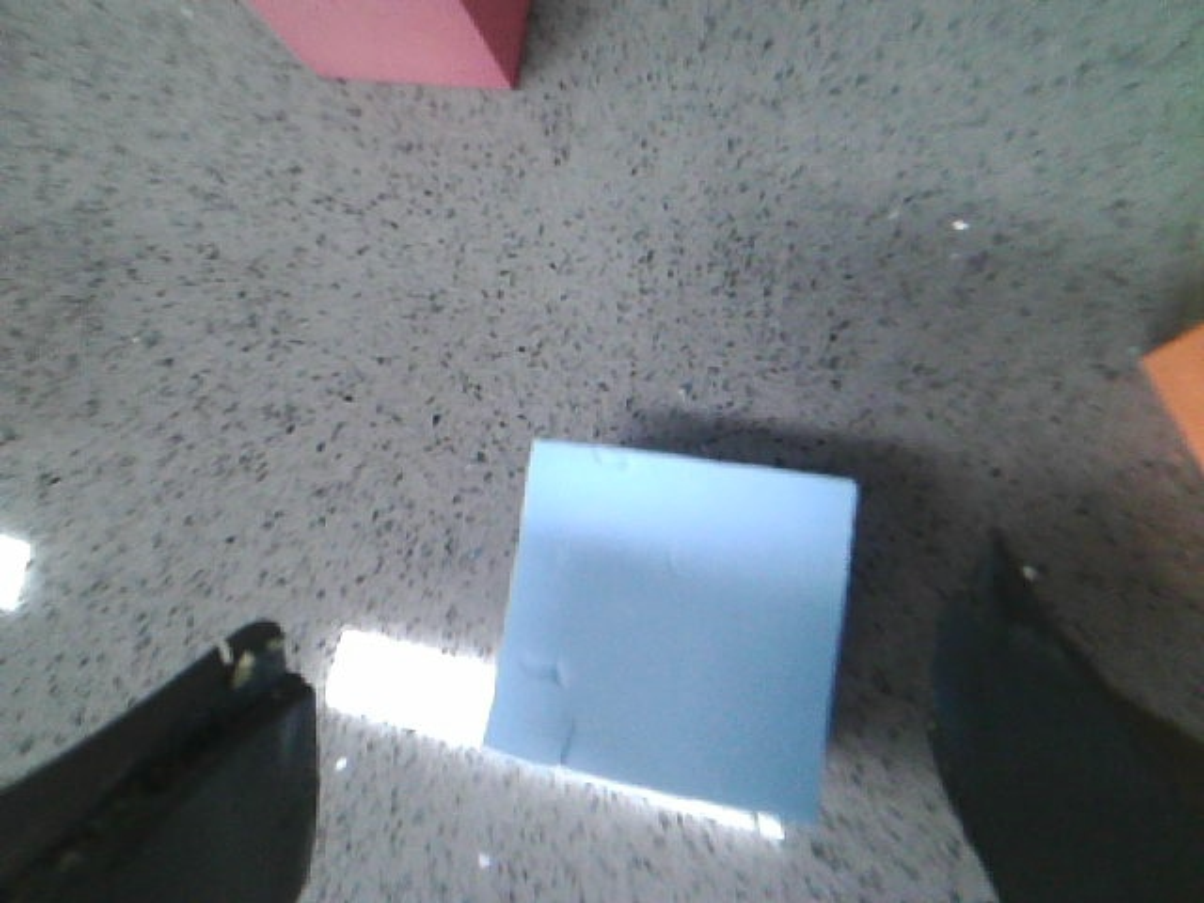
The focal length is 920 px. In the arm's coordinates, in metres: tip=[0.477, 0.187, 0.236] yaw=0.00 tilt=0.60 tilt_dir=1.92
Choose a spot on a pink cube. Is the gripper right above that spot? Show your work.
Pink cube: pixel (437, 42)
Where the gripper would land: (687, 660)
Offset right in the picture ≈ -0.062 m
Offset up in the picture ≈ 0.152 m
Picture right, in the arm's axes = (cos(yaw), sin(yaw)) = (cos(0.00), sin(0.00)) = (1.000, 0.000)
Picture up, in the arm's axes = (-sin(yaw), cos(yaw)) = (0.000, 1.000)
Move = offset right · picture right + offset up · picture up = -0.062 · (1.000, 0.000) + 0.152 · (0.000, 1.000) = (-0.062, 0.152) m
Target = tip + move = (0.477, 0.187) + (-0.062, 0.152) = (0.415, 0.339) m
Length of the move = √((-0.062)² + 0.152²) = 0.164 m
Lined up (within 0.02 m)? 0.164 ≥ 0.02, so no
